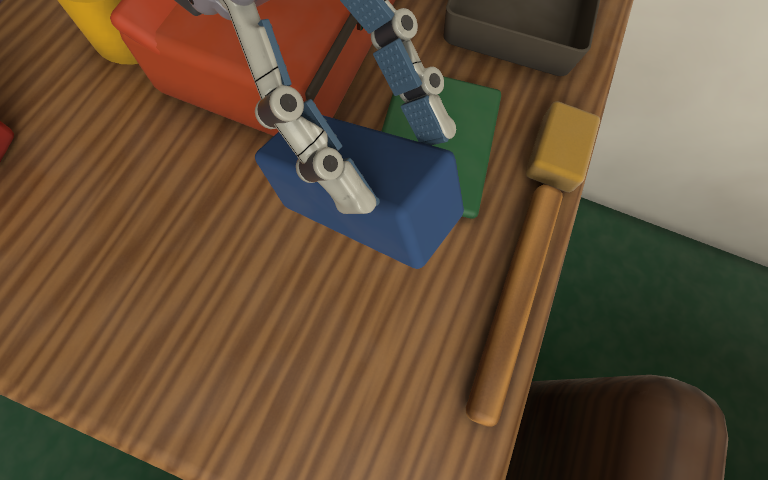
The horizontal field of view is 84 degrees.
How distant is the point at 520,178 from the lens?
0.424 m

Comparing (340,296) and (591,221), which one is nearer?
(340,296)

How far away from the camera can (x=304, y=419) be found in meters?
0.341

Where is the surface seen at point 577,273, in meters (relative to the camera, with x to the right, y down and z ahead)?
(0.551, 0.095, 1.220)

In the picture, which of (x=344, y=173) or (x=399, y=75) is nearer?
(x=344, y=173)

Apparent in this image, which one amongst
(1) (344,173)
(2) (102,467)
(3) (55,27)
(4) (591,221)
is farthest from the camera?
(4) (591,221)

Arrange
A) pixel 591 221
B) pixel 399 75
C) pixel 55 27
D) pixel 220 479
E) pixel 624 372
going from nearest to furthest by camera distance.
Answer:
pixel 399 75, pixel 220 479, pixel 55 27, pixel 624 372, pixel 591 221

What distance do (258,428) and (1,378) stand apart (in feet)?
0.682

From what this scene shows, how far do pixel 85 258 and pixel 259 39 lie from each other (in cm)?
30.1

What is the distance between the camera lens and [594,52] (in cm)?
48.2

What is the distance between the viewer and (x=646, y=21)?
0.764m

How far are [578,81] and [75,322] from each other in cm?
53.8

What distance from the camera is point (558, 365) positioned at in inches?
44.57

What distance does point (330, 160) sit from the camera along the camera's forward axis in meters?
0.199

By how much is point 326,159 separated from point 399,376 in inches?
8.72

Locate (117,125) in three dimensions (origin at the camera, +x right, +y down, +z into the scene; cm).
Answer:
(-26.1, -11.2, 41.9)

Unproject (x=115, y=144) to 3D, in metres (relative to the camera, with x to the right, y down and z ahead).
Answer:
(-0.258, -0.092, 0.413)

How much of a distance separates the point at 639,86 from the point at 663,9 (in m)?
0.177

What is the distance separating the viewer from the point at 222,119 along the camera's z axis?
0.428 metres

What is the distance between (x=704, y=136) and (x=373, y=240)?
1000 millimetres

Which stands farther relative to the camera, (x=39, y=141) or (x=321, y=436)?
(x=39, y=141)

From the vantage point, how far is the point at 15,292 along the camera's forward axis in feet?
1.187

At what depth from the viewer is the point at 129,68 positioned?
442 mm
